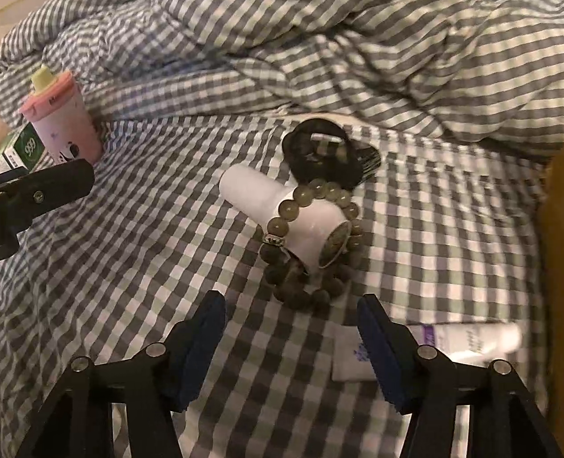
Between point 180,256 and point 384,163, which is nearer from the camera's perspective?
point 180,256

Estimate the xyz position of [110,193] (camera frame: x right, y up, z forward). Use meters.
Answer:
(-0.185, 0.037, 0.252)

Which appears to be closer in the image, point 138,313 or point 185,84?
point 138,313

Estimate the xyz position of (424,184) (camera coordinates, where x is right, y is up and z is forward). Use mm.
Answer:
(119, 38, 206)

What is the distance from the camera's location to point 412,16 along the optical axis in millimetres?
170

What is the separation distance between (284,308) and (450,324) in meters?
0.102

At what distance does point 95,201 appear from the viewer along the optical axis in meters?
0.246

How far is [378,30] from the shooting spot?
204 millimetres

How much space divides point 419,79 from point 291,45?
0.141m

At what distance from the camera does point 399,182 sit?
0.694 feet

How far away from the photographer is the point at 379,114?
25.7cm

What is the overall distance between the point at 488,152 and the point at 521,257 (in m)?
0.122

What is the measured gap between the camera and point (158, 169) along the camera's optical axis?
261 mm

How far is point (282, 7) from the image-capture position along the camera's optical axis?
20.5 centimetres

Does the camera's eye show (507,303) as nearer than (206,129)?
Yes

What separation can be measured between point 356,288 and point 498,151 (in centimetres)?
21.2

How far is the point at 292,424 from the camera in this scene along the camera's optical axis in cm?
11.6
